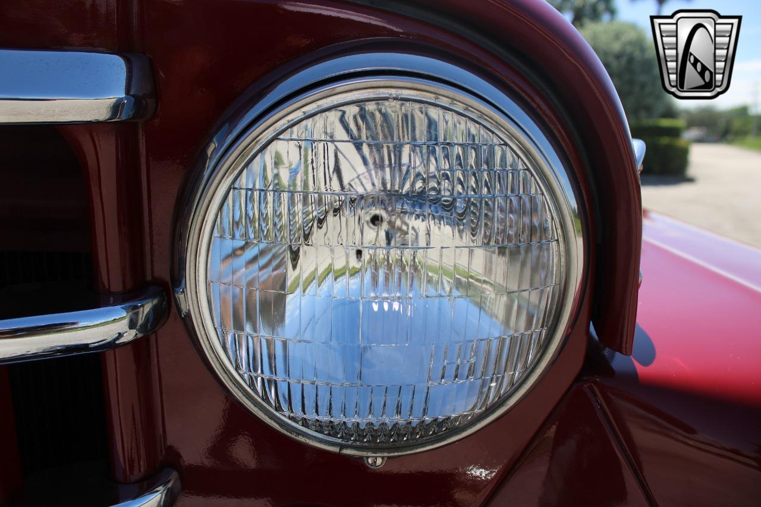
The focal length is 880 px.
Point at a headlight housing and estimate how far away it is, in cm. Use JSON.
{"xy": [382, 261], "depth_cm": 42.6}
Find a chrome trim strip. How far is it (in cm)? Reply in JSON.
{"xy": [304, 98], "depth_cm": 41.7}
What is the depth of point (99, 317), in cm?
42.0
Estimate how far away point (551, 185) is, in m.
0.426
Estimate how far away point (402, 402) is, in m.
0.436
